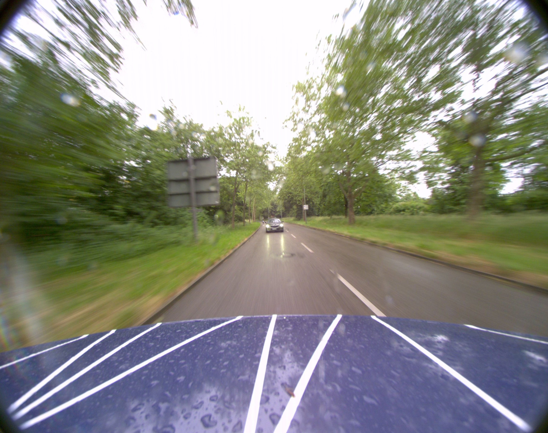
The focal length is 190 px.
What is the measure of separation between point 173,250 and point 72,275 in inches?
138

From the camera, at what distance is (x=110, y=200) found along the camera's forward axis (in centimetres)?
1140

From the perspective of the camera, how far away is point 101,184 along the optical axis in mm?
11259

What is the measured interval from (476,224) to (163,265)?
1372 centimetres

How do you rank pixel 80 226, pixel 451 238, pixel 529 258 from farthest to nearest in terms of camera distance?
pixel 451 238 → pixel 80 226 → pixel 529 258

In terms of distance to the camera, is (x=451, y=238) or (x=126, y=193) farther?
(x=126, y=193)

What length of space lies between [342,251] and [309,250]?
160 centimetres

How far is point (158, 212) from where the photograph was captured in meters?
12.5

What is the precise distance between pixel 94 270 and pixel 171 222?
7.12 m

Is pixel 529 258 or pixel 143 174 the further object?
pixel 143 174

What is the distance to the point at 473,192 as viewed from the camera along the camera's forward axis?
9445 millimetres

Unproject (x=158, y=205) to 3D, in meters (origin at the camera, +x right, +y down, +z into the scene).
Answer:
(-7.69, -0.87, 12.70)

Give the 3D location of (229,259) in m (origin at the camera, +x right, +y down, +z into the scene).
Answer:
(-1.88, 1.67, 7.91)

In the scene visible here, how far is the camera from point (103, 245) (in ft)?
25.1

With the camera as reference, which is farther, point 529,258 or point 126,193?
point 126,193

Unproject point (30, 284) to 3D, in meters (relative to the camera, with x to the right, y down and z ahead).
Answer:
(-5.53, 1.49, 4.35)

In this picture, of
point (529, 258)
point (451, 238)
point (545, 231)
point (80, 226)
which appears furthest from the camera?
point (451, 238)

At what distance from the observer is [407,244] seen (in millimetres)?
8387

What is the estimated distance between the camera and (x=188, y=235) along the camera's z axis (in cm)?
1184

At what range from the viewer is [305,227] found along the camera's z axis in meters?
28.8

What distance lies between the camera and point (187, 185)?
995 centimetres

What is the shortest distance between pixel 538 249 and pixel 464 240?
2308 mm

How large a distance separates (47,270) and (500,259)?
12.2m
